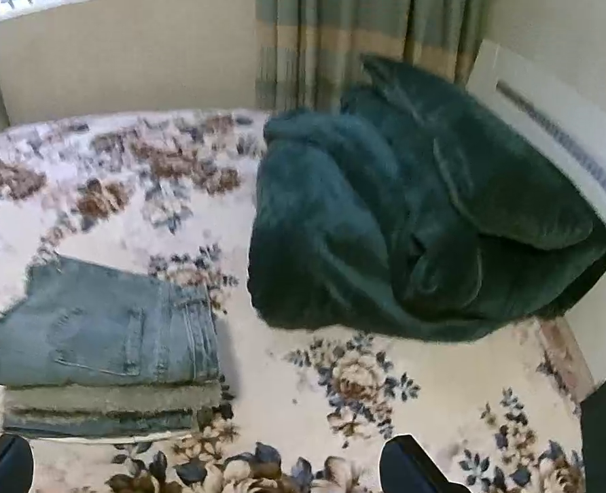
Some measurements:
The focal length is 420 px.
Input: Which is nearer to us in this shot, the dark green blanket at (412, 230) or the spot at pixel (245, 207)? Answer in a sentence.
Output: Depth-wise, of the dark green blanket at (412, 230) and the spot at pixel (245, 207), the nearer is the dark green blanket at (412, 230).
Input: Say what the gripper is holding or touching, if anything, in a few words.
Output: Nothing visible
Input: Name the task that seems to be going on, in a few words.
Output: Folding and stacking laundry
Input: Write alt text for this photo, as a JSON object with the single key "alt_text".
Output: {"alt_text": "A stack of folded clothes with jeans on top beside a bunched-up dark green blanket on a floral-patterned bed, with curtains behind."}
